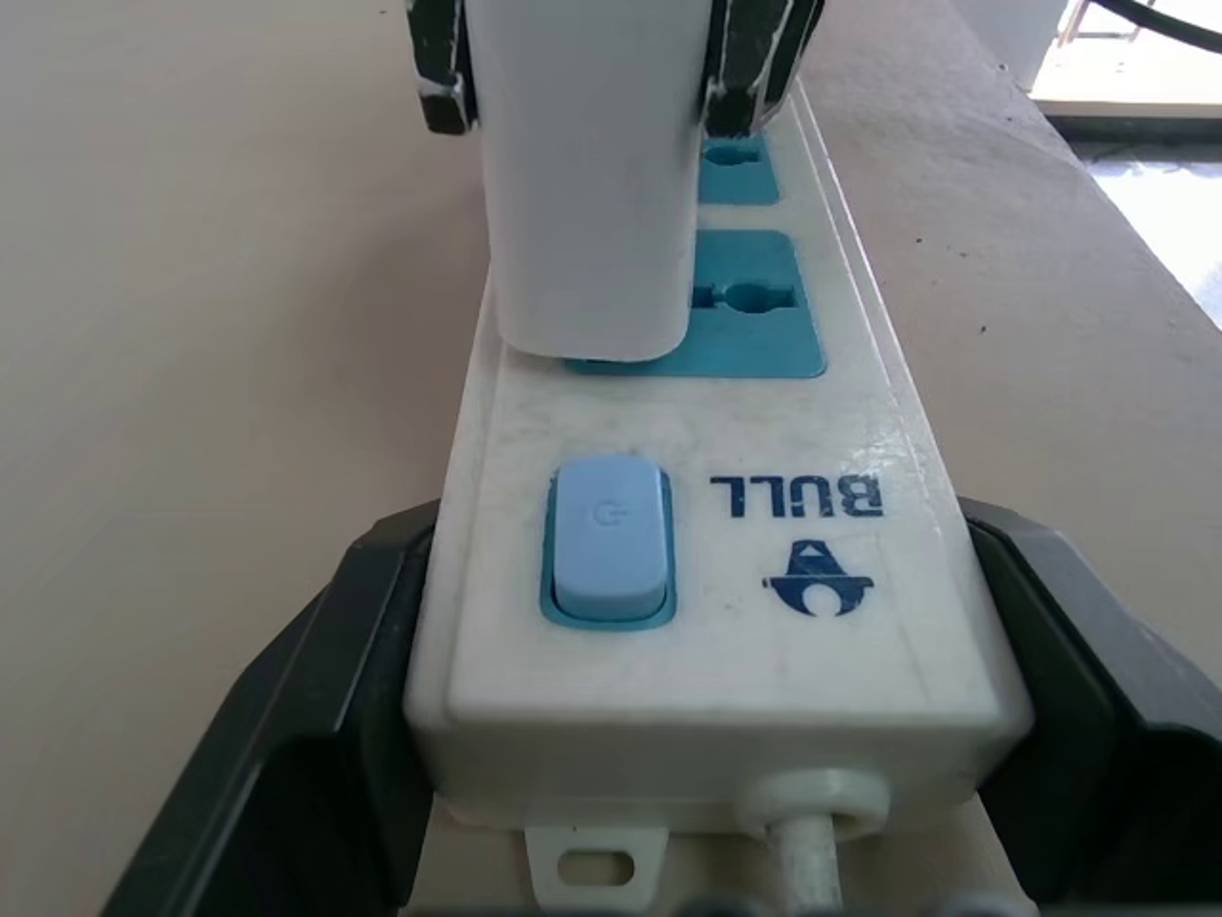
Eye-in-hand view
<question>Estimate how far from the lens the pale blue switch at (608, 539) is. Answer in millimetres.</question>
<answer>About 74 millimetres from the camera.</answer>
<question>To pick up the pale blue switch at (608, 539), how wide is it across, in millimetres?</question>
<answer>I'd estimate 11 millimetres.</answer>
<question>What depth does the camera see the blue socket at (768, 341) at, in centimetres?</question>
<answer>It's roughly 9.7 centimetres from the lens.</answer>
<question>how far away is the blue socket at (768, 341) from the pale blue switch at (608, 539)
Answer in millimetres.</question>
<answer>Roughly 38 millimetres.</answer>
